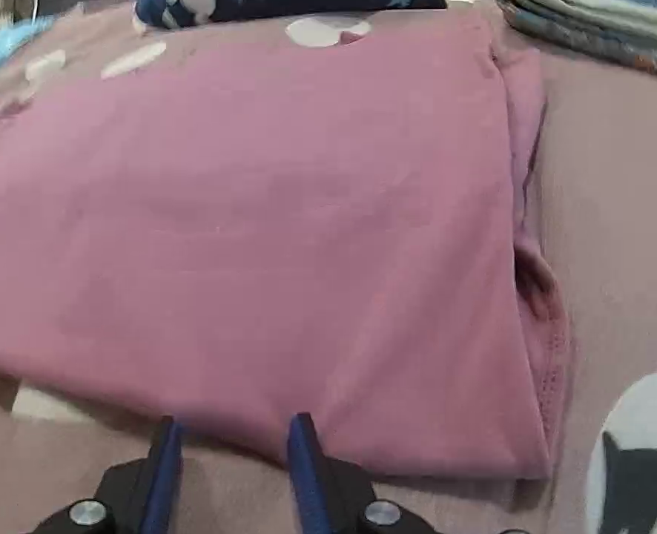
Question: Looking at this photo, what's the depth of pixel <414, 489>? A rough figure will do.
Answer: Pixel <414, 489> sits about 10 cm away.

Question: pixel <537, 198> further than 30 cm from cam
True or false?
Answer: false

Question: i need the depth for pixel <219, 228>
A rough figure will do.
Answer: Approximately 17 cm.

